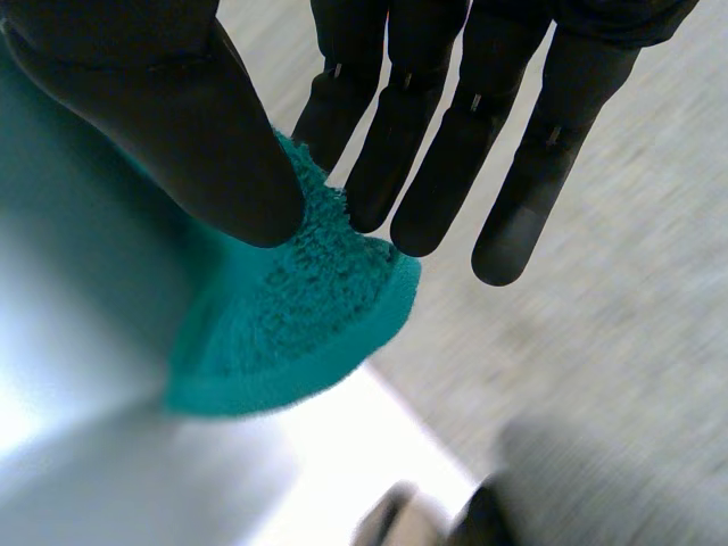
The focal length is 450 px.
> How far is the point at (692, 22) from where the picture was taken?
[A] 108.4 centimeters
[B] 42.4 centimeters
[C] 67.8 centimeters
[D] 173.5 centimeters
B
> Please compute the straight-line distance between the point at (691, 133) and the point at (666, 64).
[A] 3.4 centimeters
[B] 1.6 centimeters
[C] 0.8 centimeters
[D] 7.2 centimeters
D
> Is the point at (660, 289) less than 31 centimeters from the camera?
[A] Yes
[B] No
B
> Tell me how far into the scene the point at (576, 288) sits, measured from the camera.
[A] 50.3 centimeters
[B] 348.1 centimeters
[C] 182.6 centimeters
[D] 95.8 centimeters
A
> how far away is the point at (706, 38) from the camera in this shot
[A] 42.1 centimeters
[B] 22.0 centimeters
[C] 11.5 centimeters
A
